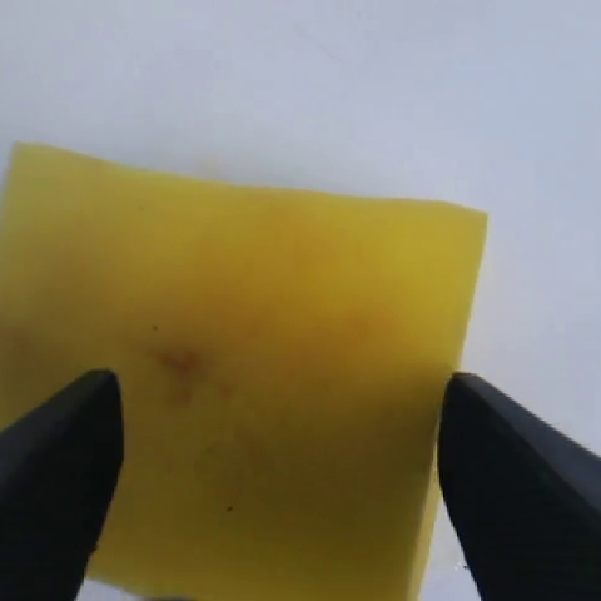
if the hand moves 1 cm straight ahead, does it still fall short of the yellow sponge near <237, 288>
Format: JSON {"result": true}
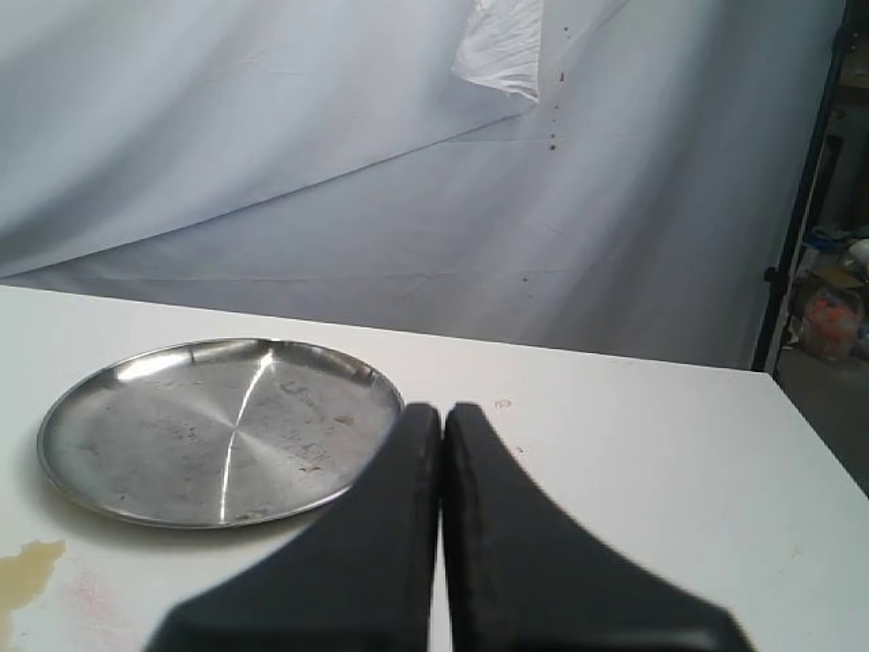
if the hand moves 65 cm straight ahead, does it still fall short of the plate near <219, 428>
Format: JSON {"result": false}
